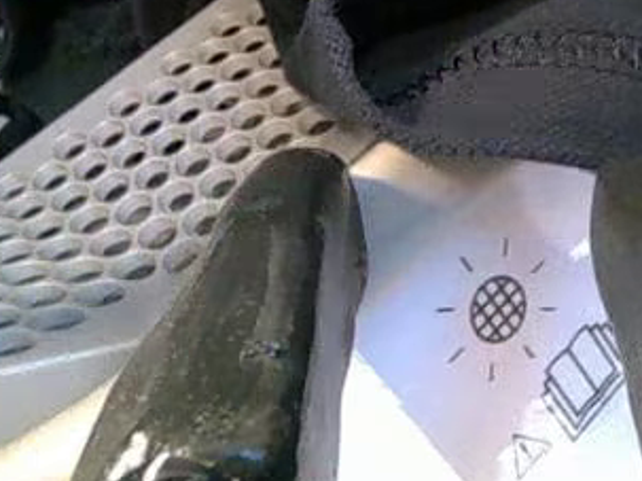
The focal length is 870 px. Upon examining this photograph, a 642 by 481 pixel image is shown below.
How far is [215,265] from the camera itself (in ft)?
0.24

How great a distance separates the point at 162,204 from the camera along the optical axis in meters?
0.15

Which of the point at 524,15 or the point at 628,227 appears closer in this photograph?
the point at 628,227

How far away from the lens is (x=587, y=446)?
132 millimetres

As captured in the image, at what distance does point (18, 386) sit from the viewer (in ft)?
0.40

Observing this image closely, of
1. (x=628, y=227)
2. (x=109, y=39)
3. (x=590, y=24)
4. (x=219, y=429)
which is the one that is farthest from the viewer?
(x=109, y=39)

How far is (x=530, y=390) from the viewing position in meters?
0.13

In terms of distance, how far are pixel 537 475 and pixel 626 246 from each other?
0.189 feet

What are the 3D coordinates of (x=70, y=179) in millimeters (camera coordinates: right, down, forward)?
(-45, -12, 162)

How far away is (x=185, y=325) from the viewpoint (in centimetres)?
6.8

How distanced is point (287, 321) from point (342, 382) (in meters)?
0.02

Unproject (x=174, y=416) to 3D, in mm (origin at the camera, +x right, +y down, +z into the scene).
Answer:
(-10, 12, 61)

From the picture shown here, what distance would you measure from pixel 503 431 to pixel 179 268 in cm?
5.5

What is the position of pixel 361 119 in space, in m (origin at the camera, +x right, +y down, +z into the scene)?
(0.005, -0.015, 0.108)

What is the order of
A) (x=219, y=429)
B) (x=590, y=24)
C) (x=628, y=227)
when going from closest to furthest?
(x=219, y=429) < (x=628, y=227) < (x=590, y=24)

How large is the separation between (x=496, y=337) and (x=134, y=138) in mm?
77

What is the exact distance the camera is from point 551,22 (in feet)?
0.37

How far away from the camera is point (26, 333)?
0.424 feet

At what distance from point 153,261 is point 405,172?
43 mm

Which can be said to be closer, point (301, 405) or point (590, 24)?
point (301, 405)

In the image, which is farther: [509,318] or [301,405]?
[509,318]

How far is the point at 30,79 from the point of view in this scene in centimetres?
26.1

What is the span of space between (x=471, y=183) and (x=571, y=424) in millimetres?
40
